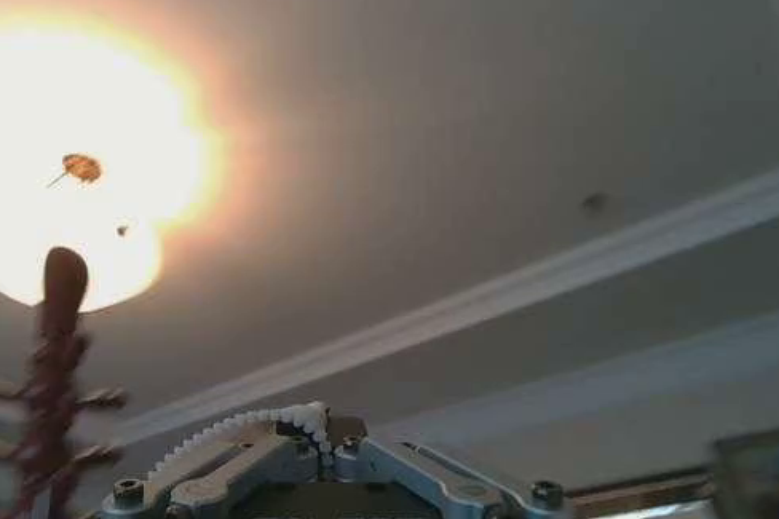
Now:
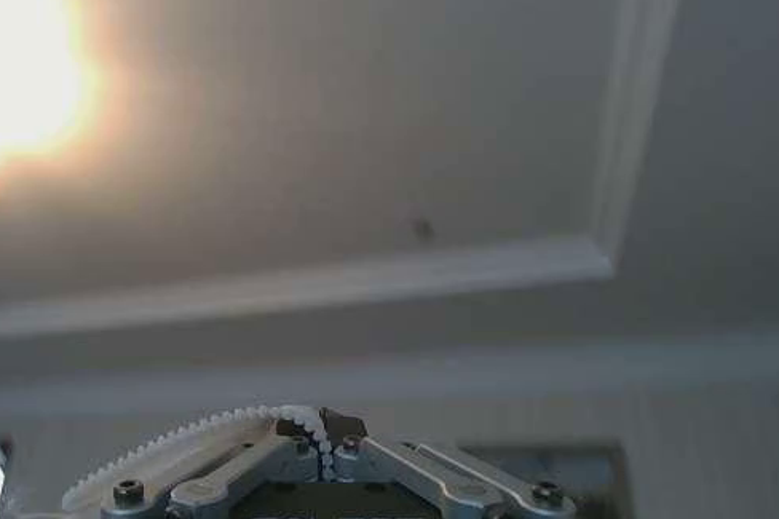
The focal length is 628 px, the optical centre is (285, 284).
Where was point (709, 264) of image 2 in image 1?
out of view
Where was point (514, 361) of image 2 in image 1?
[749, 333]
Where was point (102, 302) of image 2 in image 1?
[283, 367]
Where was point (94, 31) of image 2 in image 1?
[223, 92]
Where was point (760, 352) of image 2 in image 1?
out of view
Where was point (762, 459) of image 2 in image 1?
out of view
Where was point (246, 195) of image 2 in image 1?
[398, 217]
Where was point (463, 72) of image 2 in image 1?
[592, 14]
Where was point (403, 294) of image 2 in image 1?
[591, 282]
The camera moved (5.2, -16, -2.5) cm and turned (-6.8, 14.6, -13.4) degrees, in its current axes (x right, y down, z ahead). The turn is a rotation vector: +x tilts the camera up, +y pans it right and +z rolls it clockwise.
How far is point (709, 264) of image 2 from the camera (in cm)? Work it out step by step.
Match in image 1: out of view, so can't triangulate
Depth ≈ 249.8 cm
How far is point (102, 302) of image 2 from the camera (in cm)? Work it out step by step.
Match in image 1: (283, 367)
Lens distortion: small
Without the rotation = (283, 367) rotated by (6.8, -14.6, 13.4) degrees = (110, 272)
Parallax in y = 272 - 302 = -30 px
Pixels from centre = 272 - 284 = -12 px
Depth = (focal length * move down - pixels from centre * move ahead) / parallax = (628 * (-16) - (-12) * (-2.5)) / (-30) = (-10048 - 30) / (-30) = -10078 / (-30) = 335.9 cm
